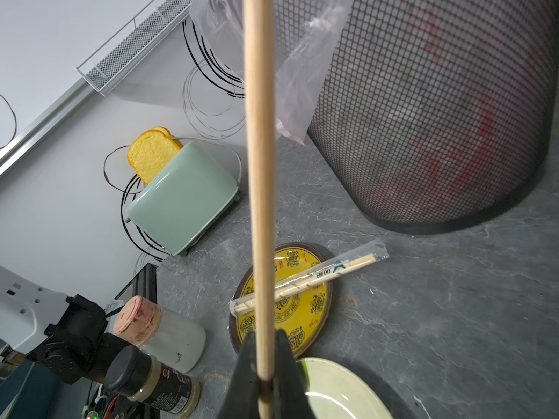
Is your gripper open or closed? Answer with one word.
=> Closed
How far is the toaster at (182,196) from where the picture was taken?
=> 19.5in.
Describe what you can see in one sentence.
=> A gripper holds a long wooden stick over a gray surface with a pale green toaster with bread in it, a yellow patterned dish, wrapped chopsticks, jars, a pale plate and a black mesh bin.
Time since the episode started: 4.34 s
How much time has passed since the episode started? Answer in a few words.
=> 4.34 seconds
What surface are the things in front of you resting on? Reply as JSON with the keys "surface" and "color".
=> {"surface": "countertop or tabletop", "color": "gray"}
